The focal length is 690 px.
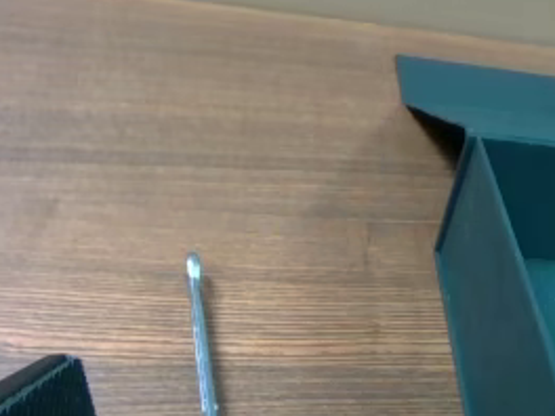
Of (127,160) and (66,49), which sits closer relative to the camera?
(127,160)

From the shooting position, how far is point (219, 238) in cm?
37.1

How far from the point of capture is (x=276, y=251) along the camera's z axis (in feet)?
1.21

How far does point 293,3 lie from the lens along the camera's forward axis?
60.7 centimetres

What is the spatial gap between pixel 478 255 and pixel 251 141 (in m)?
0.19

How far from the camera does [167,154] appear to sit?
424mm

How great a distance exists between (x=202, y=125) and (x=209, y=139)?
0.02 m

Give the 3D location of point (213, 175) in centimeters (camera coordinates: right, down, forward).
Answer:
(-3.5, -2.0, 41.3)

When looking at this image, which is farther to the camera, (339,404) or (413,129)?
(413,129)

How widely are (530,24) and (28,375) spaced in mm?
615

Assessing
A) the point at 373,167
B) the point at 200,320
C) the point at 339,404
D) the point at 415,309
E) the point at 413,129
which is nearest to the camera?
the point at 339,404

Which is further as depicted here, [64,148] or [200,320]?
[64,148]

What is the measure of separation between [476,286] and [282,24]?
35.5 cm

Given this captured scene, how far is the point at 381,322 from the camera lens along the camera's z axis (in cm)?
33.3

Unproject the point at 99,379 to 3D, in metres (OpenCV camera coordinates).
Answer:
(-0.069, 0.068, 0.301)

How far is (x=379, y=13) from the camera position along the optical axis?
0.61 m

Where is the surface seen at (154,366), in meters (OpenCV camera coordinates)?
(-0.049, 0.066, 0.308)

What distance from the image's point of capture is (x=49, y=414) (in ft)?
0.31

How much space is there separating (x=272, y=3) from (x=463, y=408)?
420 millimetres

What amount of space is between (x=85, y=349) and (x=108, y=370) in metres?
0.01

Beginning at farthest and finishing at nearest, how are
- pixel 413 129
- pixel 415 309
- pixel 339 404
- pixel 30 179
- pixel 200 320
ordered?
1. pixel 413 129
2. pixel 30 179
3. pixel 415 309
4. pixel 200 320
5. pixel 339 404

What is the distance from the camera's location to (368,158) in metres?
0.44

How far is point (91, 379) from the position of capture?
30.1cm
